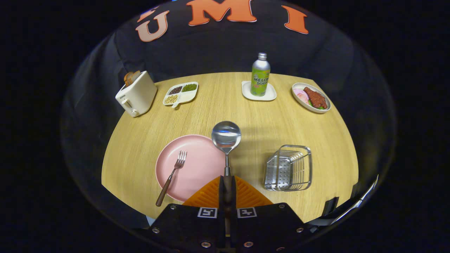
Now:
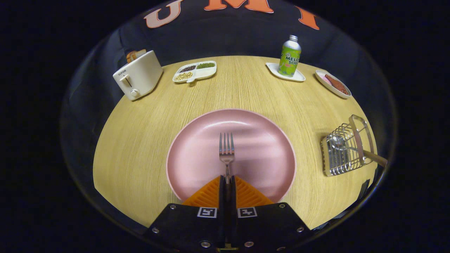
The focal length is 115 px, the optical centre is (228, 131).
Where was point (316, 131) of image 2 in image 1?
[266, 151]
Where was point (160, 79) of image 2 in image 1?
[154, 99]
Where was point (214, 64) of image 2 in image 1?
[196, 87]
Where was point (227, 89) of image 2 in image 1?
[200, 113]
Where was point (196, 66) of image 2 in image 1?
[182, 88]
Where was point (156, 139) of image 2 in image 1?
[151, 151]
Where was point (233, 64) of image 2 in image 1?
[213, 84]
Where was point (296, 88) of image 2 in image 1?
[261, 108]
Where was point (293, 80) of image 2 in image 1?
[261, 100]
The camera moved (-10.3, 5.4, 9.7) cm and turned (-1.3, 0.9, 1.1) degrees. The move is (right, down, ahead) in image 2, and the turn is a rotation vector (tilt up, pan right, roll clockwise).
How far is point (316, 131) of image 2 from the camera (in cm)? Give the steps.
Same point in image 1: (266, 151)
Lens distortion: too large to triangulate
Estimated depth ≈ 20.7 cm
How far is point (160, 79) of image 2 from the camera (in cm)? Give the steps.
Same point in image 1: (154, 99)
Lens distortion: too large to triangulate
Estimated depth ≈ 37.4 cm
